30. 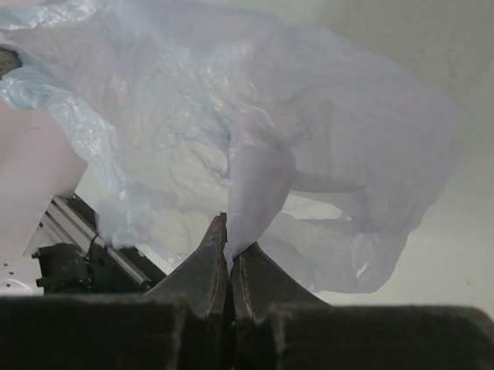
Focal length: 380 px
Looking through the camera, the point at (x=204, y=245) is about 109 mm away.
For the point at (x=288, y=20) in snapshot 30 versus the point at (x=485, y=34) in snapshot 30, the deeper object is the point at (x=288, y=20) in snapshot 30.
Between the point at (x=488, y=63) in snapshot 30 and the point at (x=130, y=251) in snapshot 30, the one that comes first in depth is the point at (x=488, y=63) in snapshot 30.
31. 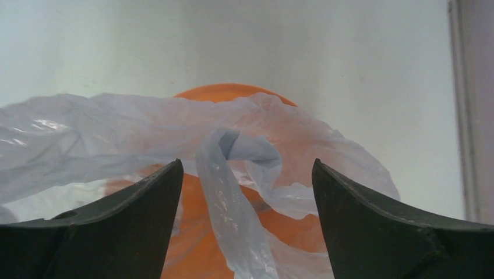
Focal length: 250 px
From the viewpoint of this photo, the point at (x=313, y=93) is 495 mm away.
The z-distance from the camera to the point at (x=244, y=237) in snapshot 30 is 113 mm.
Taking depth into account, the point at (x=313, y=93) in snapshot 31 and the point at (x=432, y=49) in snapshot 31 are 254 mm apart.
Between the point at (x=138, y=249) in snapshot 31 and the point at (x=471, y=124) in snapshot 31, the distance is 625 mm.
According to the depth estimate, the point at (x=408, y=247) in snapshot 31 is 61 mm from the camera.
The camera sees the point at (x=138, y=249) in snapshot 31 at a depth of 91 mm.
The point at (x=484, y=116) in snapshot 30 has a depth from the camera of 443 mm.
